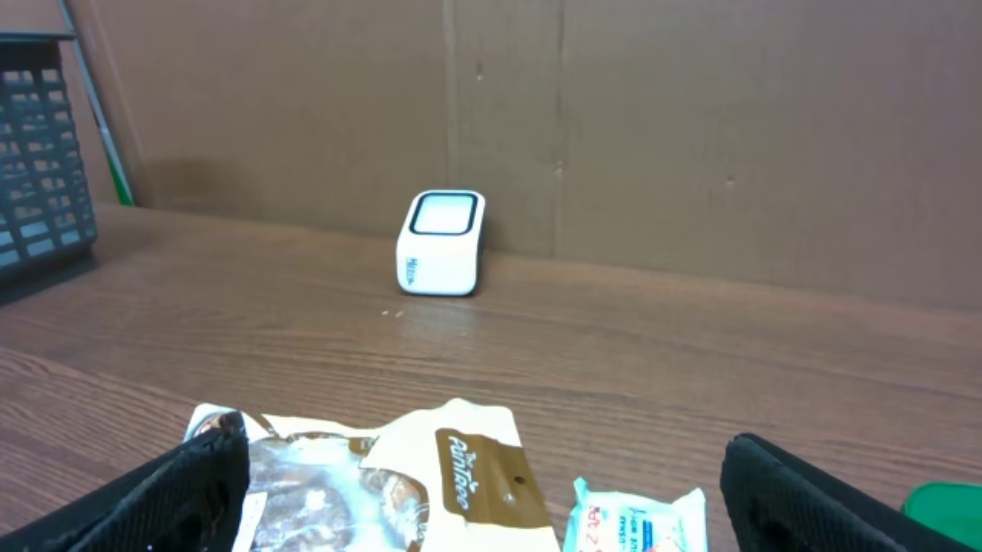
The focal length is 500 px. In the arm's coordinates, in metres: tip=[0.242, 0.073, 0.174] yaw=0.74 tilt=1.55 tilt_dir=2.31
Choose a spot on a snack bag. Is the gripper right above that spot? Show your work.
Snack bag: at (418, 485)
Going straight down, the gripper lands: below the picture
Error right in the picture ≈ -0.043 m
Error up in the picture ≈ 0.133 m
Picture right, in the arm's axes = (cos(yaw), sin(yaw)) = (cos(0.74), sin(0.74)) = (0.738, 0.674)
Picture up, in the arm's axes = (-sin(yaw), cos(yaw)) = (-0.674, 0.738)
Move = error right × picture right + error up × picture up = -0.043 × (0.738, 0.674) + 0.133 × (-0.674, 0.738) = (-0.121, 0.069) m
New position = tip + move = (0.242, 0.073) + (-0.121, 0.069) = (0.121, 0.142) m
Distance to move = √((-0.121)² + 0.069²) = 0.139 m
Lined up (within 0.02 m)? 0.139 ≥ 0.02, so no
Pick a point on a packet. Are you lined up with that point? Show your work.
Packet: at (622, 522)
Going straight down, the gripper lands: below the picture
Error right in the picture ≈ 0.068 m
Error up in the picture ≈ 0.109 m
Picture right, in the arm's axes = (cos(yaw), sin(yaw)) = (cos(0.74), sin(0.74)) = (0.738, 0.674)
Picture up, in the arm's axes = (-sin(yaw), cos(yaw)) = (-0.674, 0.738)
Move = error right × picture right + error up × picture up = 0.068 × (0.738, 0.674) + 0.109 × (-0.674, 0.738) = (-0.023, 0.126) m
New position = tip + move = (0.242, 0.073) + (-0.023, 0.126) = (0.219, 0.199) m
Distance to move = √((-0.023)² + 0.126²) = 0.128 m
Lined up (within 0.02 m)? 0.128 ≥ 0.02, so no
